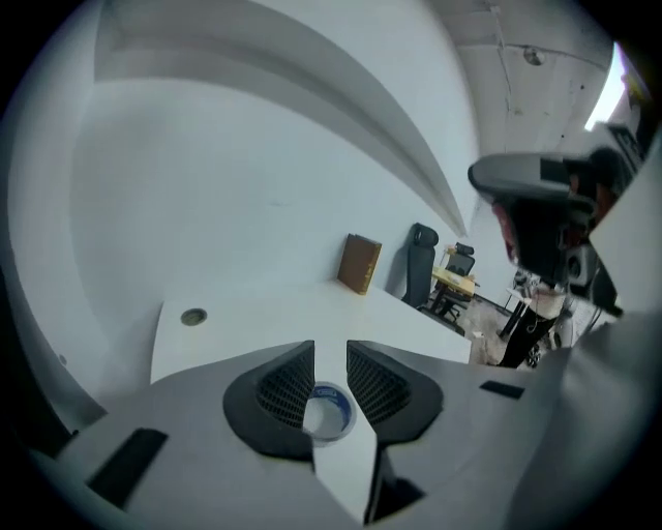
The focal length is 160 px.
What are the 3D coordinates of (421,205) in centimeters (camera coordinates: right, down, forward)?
(69.5, -45.6, 107.7)

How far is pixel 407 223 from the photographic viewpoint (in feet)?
3.300

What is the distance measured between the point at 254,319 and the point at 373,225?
670 mm

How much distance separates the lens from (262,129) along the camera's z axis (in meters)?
0.314

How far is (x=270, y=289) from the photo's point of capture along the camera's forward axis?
1.701ft

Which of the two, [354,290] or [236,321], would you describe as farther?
[354,290]

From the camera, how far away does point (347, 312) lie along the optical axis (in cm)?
50.0

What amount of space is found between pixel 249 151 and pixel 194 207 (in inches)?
7.71

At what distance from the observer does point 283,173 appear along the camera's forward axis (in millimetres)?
406

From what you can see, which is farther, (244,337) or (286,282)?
(286,282)

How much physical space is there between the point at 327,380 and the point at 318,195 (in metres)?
0.526

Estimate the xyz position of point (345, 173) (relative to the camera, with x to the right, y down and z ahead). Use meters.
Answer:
(0.053, -0.345, 0.544)

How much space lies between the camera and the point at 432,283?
211.5cm

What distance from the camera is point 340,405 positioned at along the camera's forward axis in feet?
0.656

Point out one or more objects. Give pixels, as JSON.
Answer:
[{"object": "tape roll", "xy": [331, 410]}]

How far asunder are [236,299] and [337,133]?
2.125 feet

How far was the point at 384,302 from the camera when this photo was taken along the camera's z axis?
0.604 m

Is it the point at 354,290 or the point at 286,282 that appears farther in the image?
the point at 354,290
